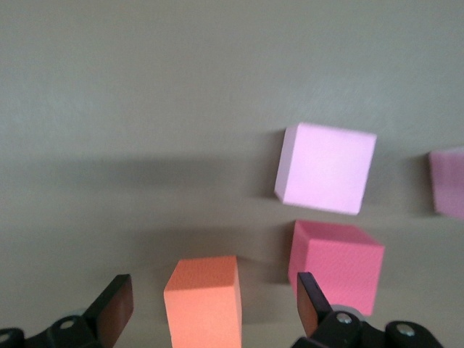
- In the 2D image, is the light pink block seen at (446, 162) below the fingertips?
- No.
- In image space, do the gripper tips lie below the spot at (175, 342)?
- No.
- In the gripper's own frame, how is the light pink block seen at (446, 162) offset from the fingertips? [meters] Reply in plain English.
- It's 0.198m right, 0.061m up and 0.085m forward in the gripper's frame.
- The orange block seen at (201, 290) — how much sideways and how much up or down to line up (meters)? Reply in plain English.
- Move the gripper 0.014m left and 0.040m down.
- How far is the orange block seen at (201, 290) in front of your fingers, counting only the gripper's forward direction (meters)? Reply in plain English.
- 0.057m forward.
